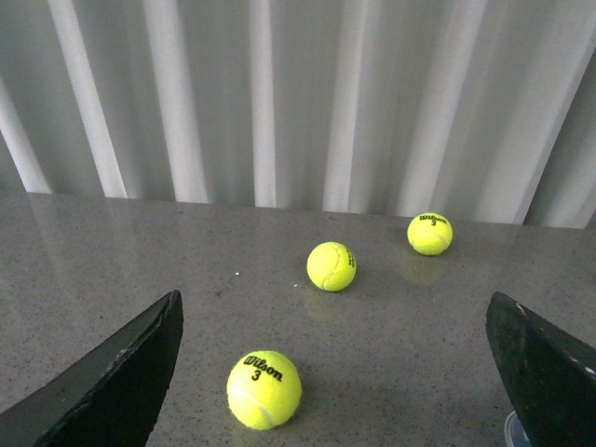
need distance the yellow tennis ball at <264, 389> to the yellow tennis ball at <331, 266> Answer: 19.7 cm
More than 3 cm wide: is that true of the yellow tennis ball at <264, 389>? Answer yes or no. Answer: Yes
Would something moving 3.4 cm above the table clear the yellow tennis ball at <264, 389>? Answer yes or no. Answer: No
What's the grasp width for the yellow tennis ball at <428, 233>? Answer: 6.7 cm
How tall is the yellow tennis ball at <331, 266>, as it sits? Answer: 6.4 cm
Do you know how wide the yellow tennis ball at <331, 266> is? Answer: 6.2 cm
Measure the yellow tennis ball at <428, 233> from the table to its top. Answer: 5.9 cm
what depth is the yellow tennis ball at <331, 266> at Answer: 47.3 cm
